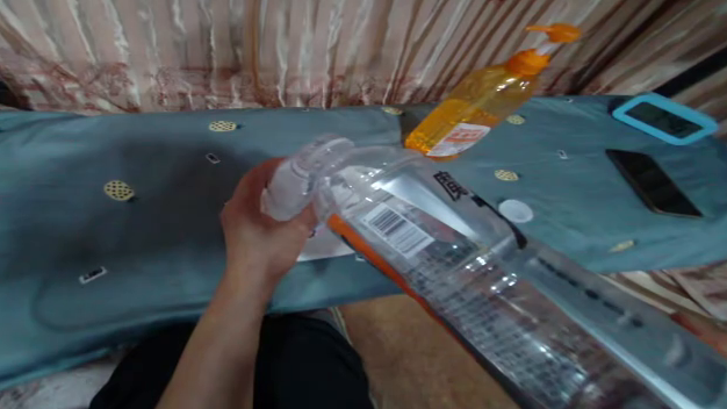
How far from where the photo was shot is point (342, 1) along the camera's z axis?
0.778 m

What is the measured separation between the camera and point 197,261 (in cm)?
39.4

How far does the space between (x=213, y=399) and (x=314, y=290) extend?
17.7cm

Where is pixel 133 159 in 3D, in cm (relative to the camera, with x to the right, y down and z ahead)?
(-29.0, -6.8, 41.9)

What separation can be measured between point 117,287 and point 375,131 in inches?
17.74

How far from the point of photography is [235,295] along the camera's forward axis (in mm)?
280

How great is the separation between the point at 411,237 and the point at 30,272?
0.368m

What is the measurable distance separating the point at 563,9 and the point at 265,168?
1231 mm

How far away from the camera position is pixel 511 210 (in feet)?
1.932

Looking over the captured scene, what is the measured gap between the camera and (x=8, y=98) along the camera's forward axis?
2.596 feet

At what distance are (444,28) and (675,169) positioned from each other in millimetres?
602

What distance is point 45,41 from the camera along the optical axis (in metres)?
0.598

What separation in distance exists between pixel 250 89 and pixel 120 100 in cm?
34.3

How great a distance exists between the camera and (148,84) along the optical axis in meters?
0.792

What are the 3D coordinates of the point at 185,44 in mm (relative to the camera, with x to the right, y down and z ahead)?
(-416, -498, 739)

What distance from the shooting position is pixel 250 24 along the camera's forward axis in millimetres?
707

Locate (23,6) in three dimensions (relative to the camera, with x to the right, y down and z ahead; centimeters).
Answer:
(-66.2, -50.3, 51.9)

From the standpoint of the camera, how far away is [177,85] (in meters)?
0.816
